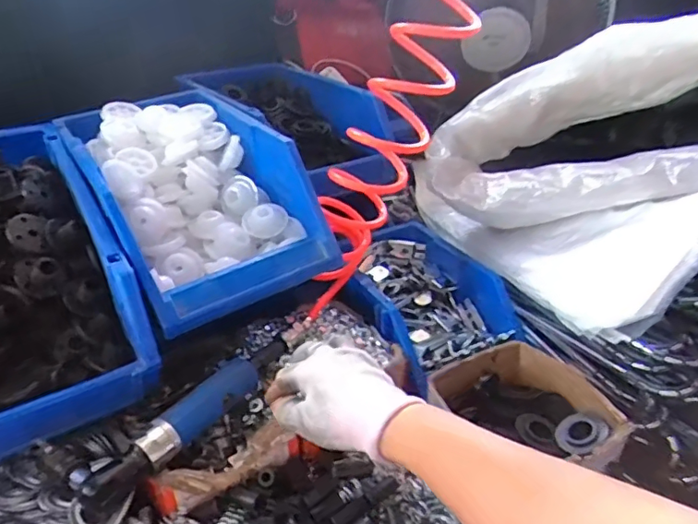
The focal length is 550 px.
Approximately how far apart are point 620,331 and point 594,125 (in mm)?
274

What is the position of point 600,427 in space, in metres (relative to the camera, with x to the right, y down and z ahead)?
(0.226, 0.149, 0.492)

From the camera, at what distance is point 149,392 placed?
19.59 inches

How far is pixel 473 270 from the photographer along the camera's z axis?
657 millimetres

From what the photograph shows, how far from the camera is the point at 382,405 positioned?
1.339ft

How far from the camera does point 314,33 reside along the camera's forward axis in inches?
39.76

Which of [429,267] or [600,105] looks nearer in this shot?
[600,105]

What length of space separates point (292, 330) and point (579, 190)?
0.339 metres

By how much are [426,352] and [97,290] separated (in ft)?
1.139

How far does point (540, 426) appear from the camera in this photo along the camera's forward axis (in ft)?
1.726

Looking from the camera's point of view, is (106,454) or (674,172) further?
(674,172)

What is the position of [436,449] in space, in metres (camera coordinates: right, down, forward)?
(0.061, 0.132, 0.384)

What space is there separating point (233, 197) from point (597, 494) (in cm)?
45.8

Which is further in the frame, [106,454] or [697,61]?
[697,61]

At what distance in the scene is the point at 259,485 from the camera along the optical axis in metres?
0.470

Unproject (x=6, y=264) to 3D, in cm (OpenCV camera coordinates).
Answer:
(-31.8, 0.2, 50.9)

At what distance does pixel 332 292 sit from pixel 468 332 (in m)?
0.167

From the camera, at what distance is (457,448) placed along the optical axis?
377 millimetres

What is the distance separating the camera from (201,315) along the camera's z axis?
1.675 ft

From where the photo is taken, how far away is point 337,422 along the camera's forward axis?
16.02 inches

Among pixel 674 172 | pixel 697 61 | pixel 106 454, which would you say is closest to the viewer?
pixel 106 454

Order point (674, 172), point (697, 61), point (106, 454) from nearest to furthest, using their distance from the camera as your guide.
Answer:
point (106, 454), point (674, 172), point (697, 61)

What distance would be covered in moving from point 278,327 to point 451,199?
0.252m
